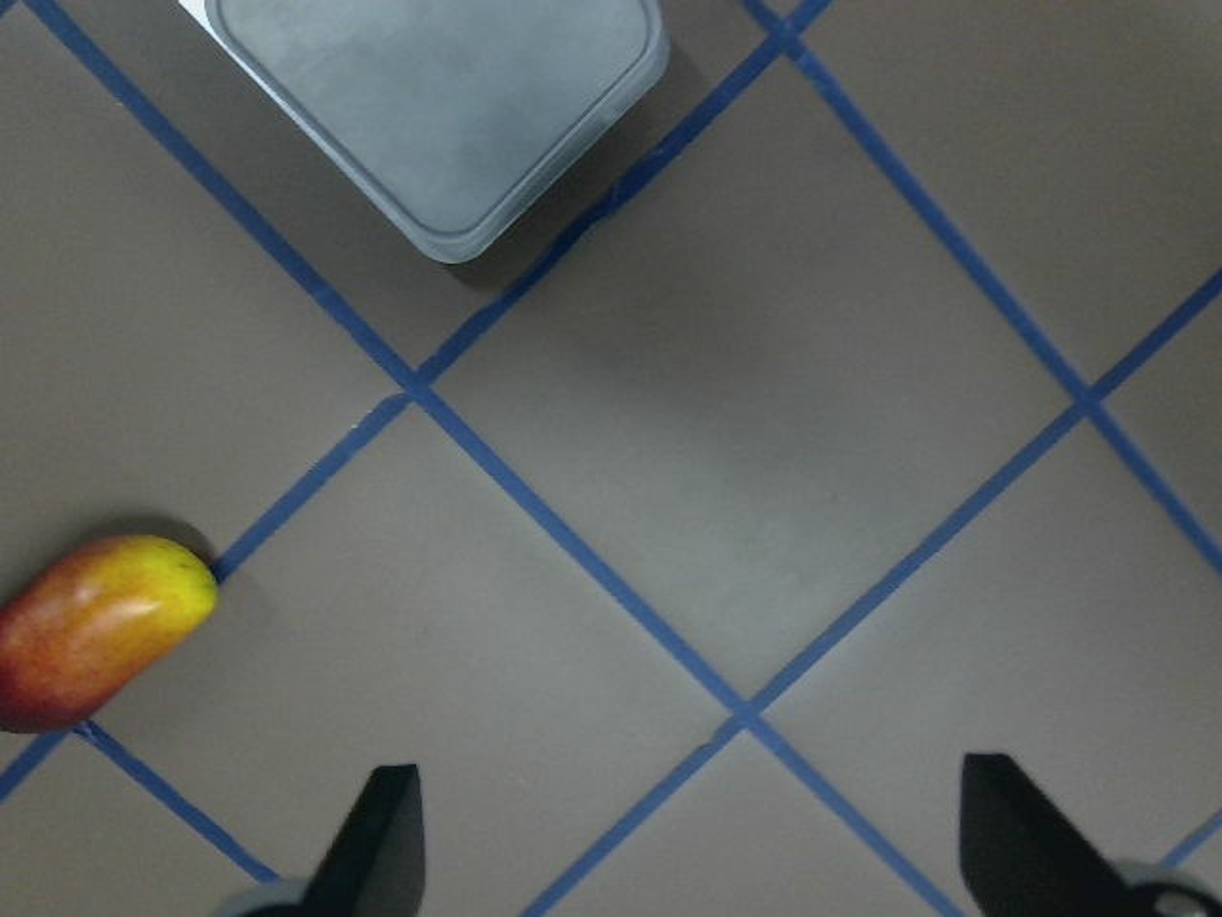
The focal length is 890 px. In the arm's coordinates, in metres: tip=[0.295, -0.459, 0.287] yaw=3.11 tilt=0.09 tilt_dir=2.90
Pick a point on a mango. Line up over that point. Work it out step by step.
Mango: at (121, 600)
Spot straight below the gripper: (596, 503)
Gap right in the picture ≈ -0.211 m
Gap up in the picture ≈ -0.028 m
Picture right, in the arm's axes = (cos(yaw), sin(yaw)) = (cos(3.11), sin(3.11)) = (-1.000, 0.032)
Picture up, in the arm's axes = (-sin(yaw), cos(yaw)) = (-0.032, -1.000)
Move = gap right · picture right + gap up · picture up = -0.211 · (-1.000, 0.032) + (-0.028) · (-0.032, -1.000) = (0.212, 0.021) m
Goal = tip + move = (0.295, -0.459) + (0.212, 0.021) = (0.507, -0.438) m
Distance to move = √(0.212² + 0.021²) = 0.213 m
Lined up before moving (within 0.02 m)? 0.213 ≥ 0.02, so no
